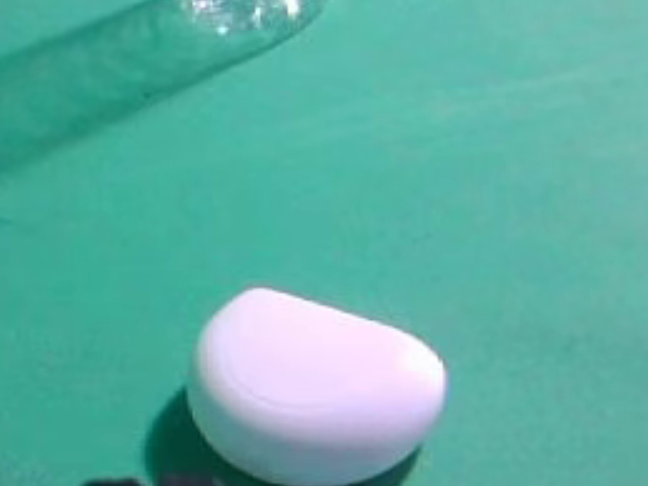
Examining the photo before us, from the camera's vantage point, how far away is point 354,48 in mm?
414

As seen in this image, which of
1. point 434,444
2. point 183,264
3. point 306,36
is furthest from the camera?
point 306,36

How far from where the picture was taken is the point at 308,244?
13.78 inches

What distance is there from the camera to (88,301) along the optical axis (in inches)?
13.54

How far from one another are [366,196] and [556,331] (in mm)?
72

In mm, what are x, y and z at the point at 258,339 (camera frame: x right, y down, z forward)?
(-15, 22, 285)

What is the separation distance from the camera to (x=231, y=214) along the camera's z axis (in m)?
0.364

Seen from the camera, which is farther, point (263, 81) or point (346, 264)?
point (263, 81)

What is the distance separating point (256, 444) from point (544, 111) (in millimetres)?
154

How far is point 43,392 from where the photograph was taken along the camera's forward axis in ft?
1.054

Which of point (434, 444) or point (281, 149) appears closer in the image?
point (434, 444)

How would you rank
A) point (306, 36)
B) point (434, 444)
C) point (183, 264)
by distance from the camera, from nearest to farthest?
1. point (434, 444)
2. point (183, 264)
3. point (306, 36)

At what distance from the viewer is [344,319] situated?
0.951 ft

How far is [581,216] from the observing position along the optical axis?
34.4 cm

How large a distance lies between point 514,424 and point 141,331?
10.1 cm

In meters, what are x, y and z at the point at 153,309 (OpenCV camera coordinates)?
(-0.047, 0.018, 0.339)

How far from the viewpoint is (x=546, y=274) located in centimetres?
33.1

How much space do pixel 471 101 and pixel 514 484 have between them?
13.9 centimetres

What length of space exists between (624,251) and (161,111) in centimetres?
15.3

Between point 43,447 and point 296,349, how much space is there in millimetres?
76

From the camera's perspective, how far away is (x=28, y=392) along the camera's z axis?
32.2 centimetres

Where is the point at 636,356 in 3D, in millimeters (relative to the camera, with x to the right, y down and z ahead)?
(73, 27, 307)

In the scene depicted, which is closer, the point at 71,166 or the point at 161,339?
the point at 161,339
